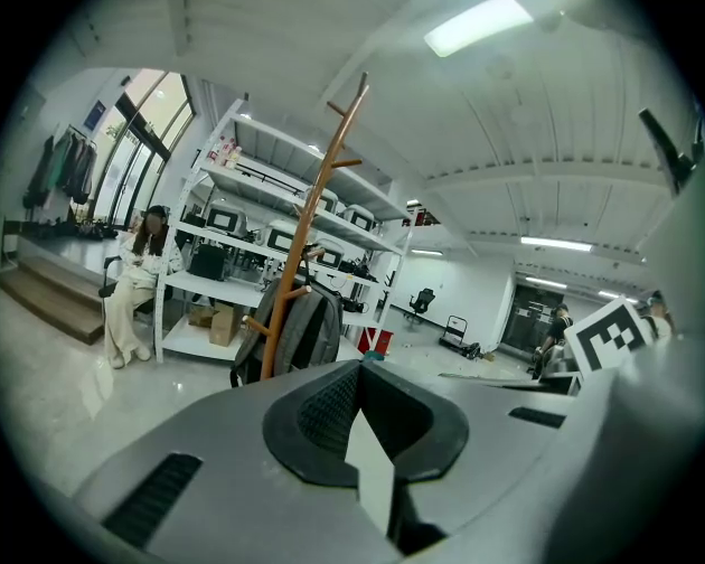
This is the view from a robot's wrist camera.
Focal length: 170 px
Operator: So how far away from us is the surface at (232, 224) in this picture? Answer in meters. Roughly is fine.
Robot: 1.09 meters.
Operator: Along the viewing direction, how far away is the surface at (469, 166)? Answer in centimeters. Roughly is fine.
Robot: 171 centimeters.
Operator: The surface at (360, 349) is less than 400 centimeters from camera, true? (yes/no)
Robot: Yes.
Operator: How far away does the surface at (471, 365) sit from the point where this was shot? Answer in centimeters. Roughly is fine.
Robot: 283 centimeters.
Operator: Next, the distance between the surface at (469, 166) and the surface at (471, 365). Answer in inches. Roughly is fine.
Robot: 140 inches.
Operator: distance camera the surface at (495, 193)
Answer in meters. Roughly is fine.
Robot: 1.93 meters.
